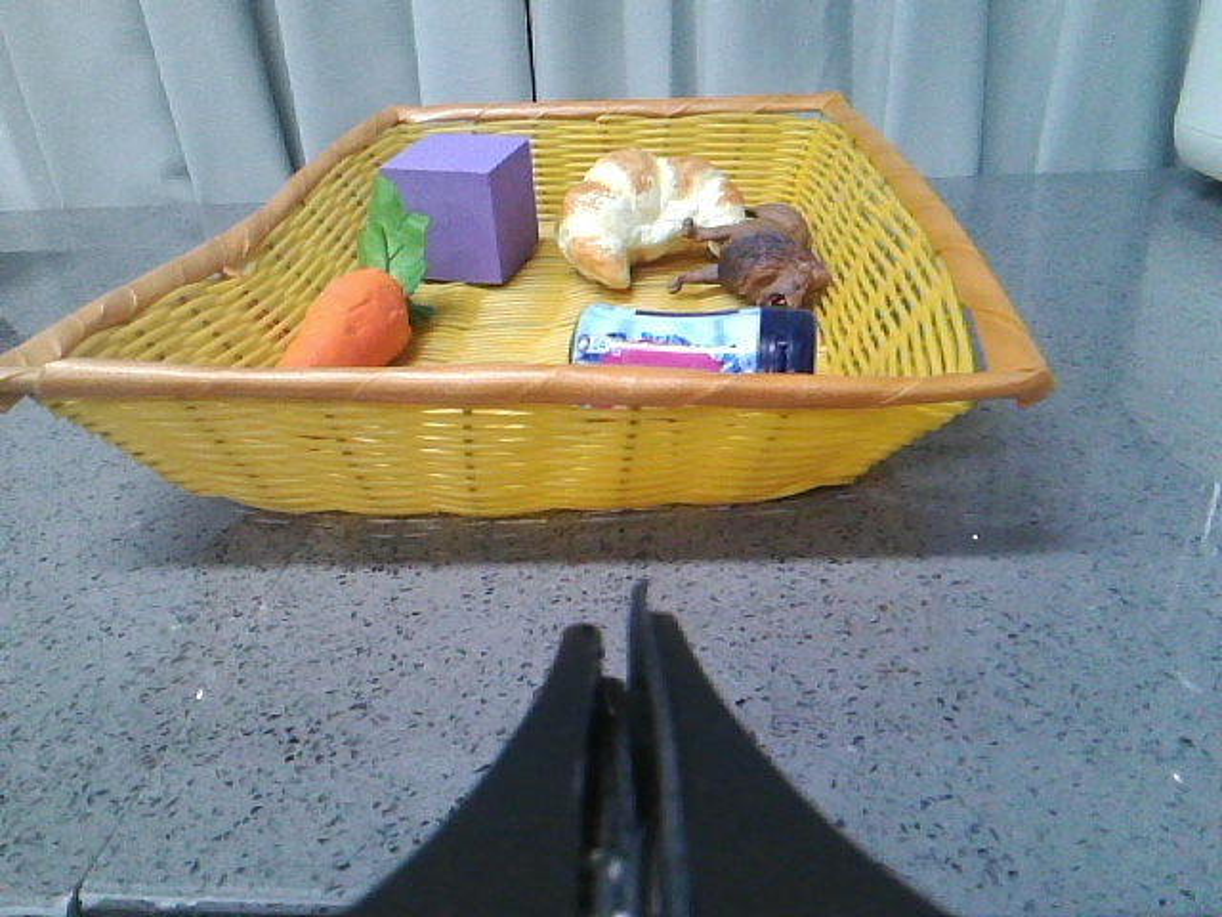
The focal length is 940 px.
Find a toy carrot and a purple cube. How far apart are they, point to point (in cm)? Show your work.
Toy carrot: at (352, 318), depth ≈ 37.6 cm
Purple cube: at (461, 205), depth ≈ 47.0 cm
Gap across the image ≈ 7.4 cm
Depth gap = 47.0 - 37.6 = 9.4 cm
Total distance = √(gap across the image² + depth gap²) = √(7.4² + 9.4²) = 12.0 cm
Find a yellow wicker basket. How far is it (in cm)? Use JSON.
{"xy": [514, 447], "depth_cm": 26.3}
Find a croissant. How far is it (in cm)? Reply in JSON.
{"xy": [650, 205], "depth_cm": 48.2}
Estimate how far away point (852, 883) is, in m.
0.06
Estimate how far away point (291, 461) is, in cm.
27.4
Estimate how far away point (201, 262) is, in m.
0.38
